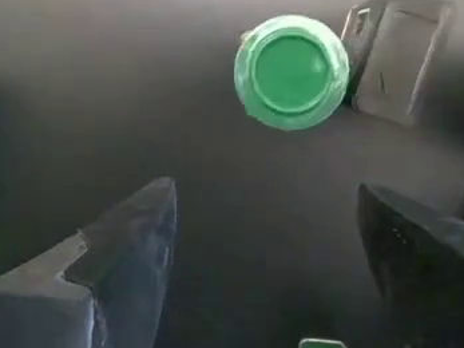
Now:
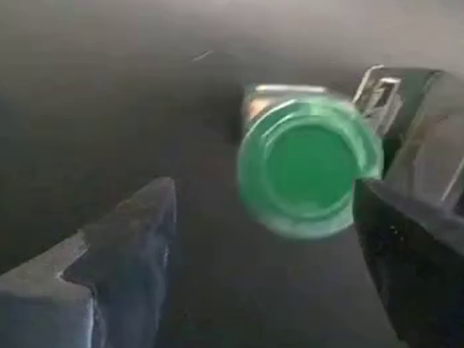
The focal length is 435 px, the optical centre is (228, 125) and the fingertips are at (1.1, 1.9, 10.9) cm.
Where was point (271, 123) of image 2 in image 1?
[253, 42]
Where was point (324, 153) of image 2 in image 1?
[303, 58]
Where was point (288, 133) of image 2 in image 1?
[269, 45]
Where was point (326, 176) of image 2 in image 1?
[307, 76]
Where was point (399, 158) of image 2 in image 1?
[366, 73]
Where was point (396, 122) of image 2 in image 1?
[366, 42]
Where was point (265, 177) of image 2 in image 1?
[257, 86]
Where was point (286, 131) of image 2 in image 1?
[267, 45]
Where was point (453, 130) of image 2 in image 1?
[411, 37]
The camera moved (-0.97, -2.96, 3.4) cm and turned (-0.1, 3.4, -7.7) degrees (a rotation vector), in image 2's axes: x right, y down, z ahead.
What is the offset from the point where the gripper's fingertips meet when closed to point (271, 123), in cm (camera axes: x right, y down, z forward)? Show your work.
Same point in image 1: (253, 42)
Lens distortion: small
Without the rotation = (253, 42) rotated by (0.1, -3.4, 7.7) degrees = (238, 44)
Parallax in y = 44 - 123 = -79 px
Pixels from centre = 44 - 125 = -81 px
Depth = (focal length × move down - pixels from centre × move ahead) / parallax = (435 × (-2.96) - (-81) × 3.4) / (-79) = (-1287.6 - (-275.4)) / (-79) = -1012.2 / (-79) = 12.8 cm
Right of the camera = (x - centre x) × depth / focal length = (271 - 228) × 12.8 / 435 = 1.3 cm
Down from the camera = (y - centre y) × depth / focal length = (123 - 125) × 12.8 / 435 = -0.1 cm
Offset = (right, down, depth) - fingertips = (1.3, -0.1, 12.8) - (1.1, 1.9, 10.9) = (0.2, -2.0, 1.9) cm
Would the fingertips close on that exact spot? no
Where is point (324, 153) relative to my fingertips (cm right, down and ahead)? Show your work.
Same point in image 1: (303, 58)
Lens distortion: small
Without the rotation = (303, 58) rotated by (0.1, -3.4, 7.7) degrees = (285, 67)
Parallax in y = 67 - 153 = -86 px
Pixels from centre = 67 - 125 = -58 px
Depth = (focal length × move down - pixels from centre × move ahead) / parallax = (435 × (-2.96) - (-58) × 3.4) / (-86) = (-1287.6 - (-197.2)) / (-86) = -1090.4 / (-86) = 12.7 cm
Right of the camera = (x - centre x) × depth / focal length = (324 - 228) × 12.7 / 435 = 2.8 cm
Down from the camera = (y - centre y) × depth / focal length = (153 - 125) × 12.7 / 435 = 0.8 cm
Offset = (right, down, depth) - fingertips = (2.8, 0.8, 12.7) - (1.1, 1.9, 10.9) = (1.7, -1.1, 1.8) cm
Would the fingertips close on that exact spot? no
